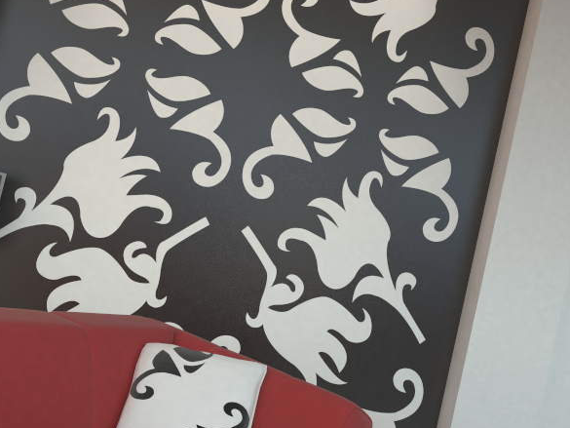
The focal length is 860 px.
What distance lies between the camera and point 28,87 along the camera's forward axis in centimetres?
392

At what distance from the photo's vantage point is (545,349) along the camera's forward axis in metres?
3.93

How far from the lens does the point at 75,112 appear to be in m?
3.94

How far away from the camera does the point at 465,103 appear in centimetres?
409

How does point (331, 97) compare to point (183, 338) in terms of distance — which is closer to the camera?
point (183, 338)

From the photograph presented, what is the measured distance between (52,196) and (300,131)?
1.15m

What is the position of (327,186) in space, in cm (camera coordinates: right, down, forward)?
(20, -13, 404)

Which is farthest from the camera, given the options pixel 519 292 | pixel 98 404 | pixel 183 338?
pixel 519 292

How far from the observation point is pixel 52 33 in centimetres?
393

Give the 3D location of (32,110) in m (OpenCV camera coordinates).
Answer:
(-1.12, -0.46, 3.92)

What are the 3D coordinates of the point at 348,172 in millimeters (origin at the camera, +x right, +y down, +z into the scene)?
(298, -197, 4046)

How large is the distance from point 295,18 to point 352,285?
1.28m

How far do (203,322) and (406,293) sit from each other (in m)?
0.96

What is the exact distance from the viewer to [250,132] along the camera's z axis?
4006mm

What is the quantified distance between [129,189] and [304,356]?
111 centimetres

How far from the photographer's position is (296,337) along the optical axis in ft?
13.2

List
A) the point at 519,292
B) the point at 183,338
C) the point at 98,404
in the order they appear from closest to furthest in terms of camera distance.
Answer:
the point at 98,404 < the point at 183,338 < the point at 519,292

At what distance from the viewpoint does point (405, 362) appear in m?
4.07

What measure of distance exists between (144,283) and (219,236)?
393mm

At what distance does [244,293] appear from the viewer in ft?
13.1

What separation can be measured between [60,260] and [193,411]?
1.55m

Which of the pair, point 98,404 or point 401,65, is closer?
point 98,404

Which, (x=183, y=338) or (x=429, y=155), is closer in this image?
(x=183, y=338)
